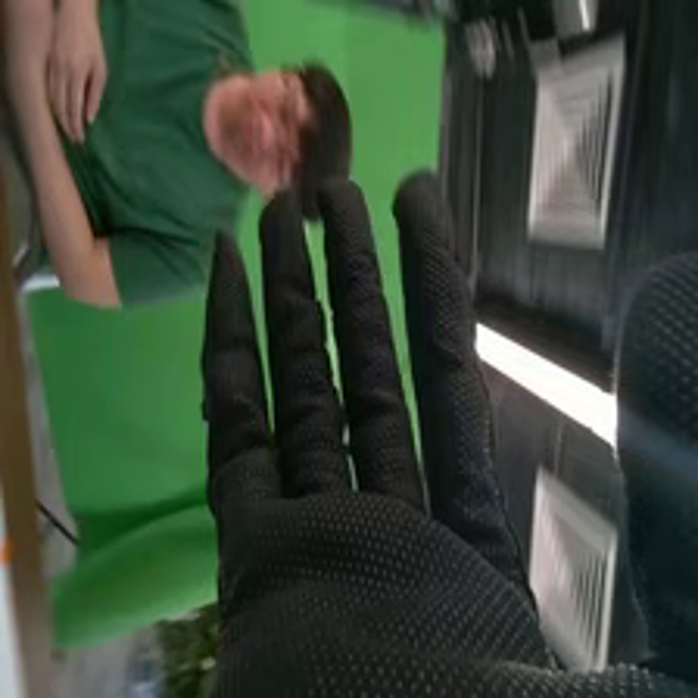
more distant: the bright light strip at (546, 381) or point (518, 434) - Point (518, 434).
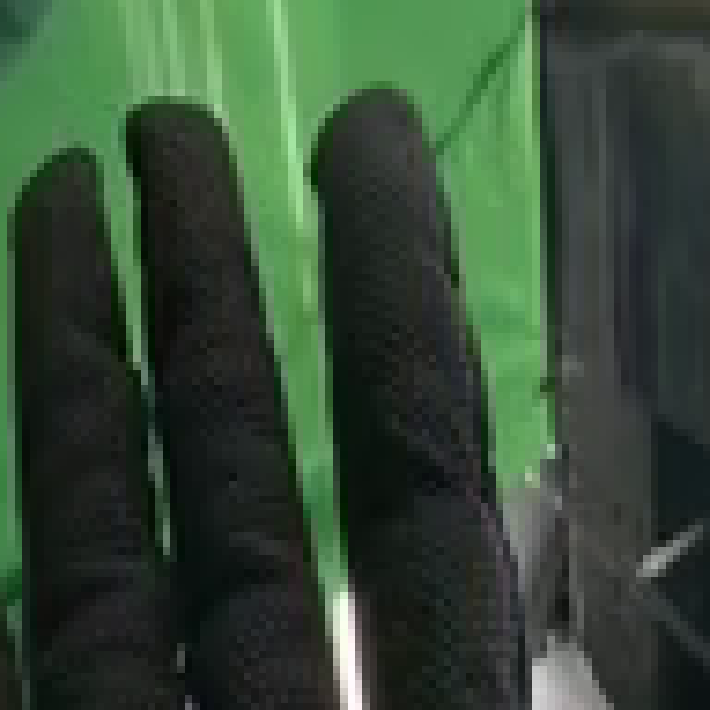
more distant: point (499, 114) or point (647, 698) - Point (647, 698).
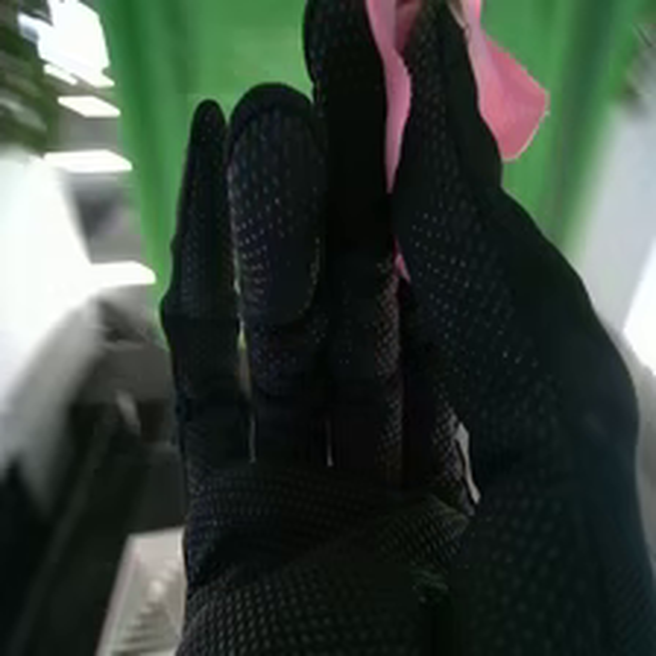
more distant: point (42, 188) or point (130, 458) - Point (130, 458).
